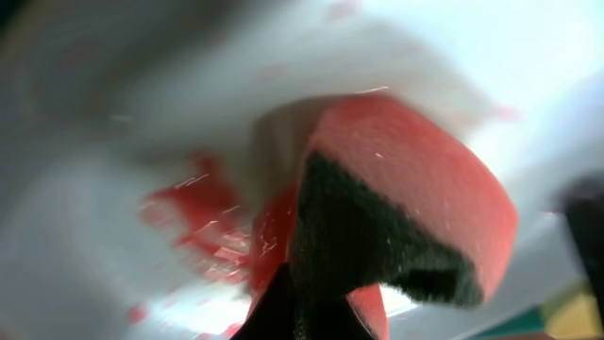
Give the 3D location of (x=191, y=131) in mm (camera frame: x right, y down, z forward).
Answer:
(-25, -9, 67)

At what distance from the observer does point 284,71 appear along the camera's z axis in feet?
0.202

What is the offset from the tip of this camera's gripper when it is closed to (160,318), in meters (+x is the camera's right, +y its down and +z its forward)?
(-0.051, 0.020, 0.016)

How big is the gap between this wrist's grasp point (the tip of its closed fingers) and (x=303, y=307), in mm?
23

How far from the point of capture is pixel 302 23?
55 millimetres

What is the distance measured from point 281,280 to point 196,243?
0.029 m

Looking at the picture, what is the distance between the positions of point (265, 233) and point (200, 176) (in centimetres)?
2.9

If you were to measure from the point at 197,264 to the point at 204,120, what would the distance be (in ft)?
0.174

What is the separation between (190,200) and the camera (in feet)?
0.260

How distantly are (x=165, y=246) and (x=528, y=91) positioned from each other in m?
0.107

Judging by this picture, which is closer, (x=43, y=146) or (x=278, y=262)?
(x=43, y=146)

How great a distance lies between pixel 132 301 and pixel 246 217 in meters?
0.051

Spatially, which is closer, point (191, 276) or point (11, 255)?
point (11, 255)

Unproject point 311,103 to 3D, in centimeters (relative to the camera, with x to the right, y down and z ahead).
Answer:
(0.2, -1.5, 6.8)

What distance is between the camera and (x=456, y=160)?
8.4cm

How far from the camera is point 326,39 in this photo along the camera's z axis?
59mm

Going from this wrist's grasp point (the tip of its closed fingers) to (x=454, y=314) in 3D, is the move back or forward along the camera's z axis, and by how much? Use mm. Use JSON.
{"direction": "forward", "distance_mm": 48}

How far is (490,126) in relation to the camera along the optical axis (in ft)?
0.275

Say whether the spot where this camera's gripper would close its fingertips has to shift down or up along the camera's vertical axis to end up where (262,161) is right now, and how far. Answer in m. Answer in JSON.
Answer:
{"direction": "up", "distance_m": 0.036}

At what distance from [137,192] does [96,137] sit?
16mm

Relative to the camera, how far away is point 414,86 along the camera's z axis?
0.070 meters

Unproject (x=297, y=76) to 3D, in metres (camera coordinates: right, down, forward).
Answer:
(-0.001, -0.020, 0.063)

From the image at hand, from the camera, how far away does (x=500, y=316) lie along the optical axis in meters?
0.140

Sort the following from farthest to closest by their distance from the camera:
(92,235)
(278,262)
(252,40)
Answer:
1. (278,262)
2. (92,235)
3. (252,40)

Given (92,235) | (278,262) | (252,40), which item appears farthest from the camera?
(278,262)

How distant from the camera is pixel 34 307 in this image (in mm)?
80
